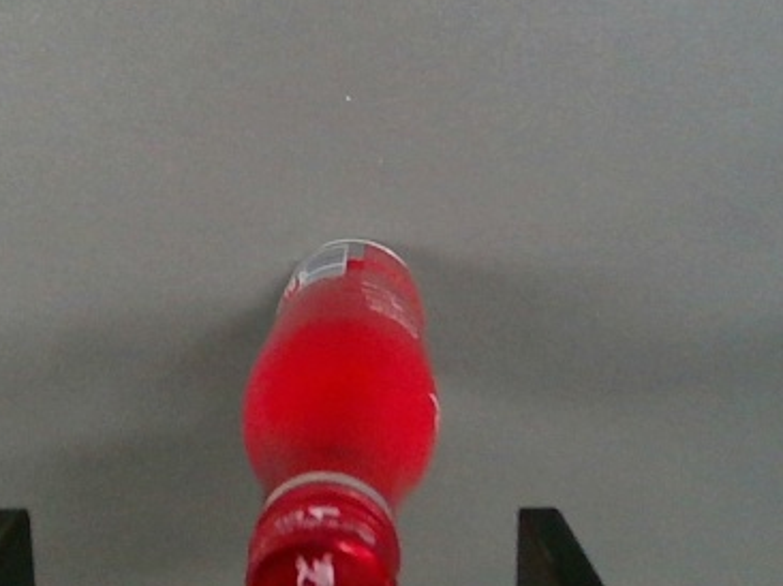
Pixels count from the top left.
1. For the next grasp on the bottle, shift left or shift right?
It's right for the bottle.
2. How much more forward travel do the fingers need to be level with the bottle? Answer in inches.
I'd say 1 inch.
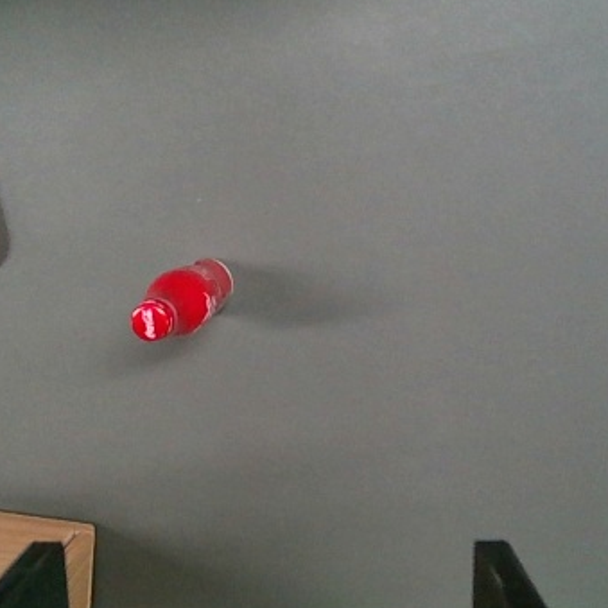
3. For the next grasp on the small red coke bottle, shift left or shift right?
It's left for the small red coke bottle.
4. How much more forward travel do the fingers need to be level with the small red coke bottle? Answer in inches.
I'd say 14 inches.
